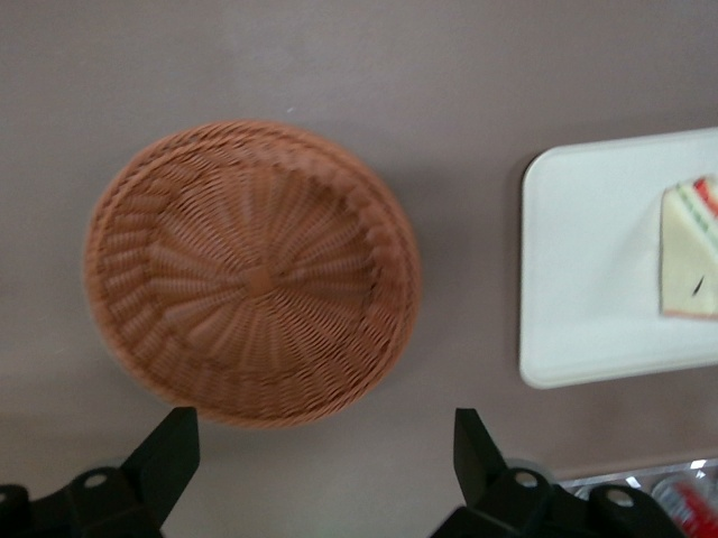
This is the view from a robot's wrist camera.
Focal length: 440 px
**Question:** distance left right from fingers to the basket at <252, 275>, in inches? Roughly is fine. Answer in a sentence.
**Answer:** The side offset from the fingertips to the basket at <252, 275> works out to 4 in to the left.

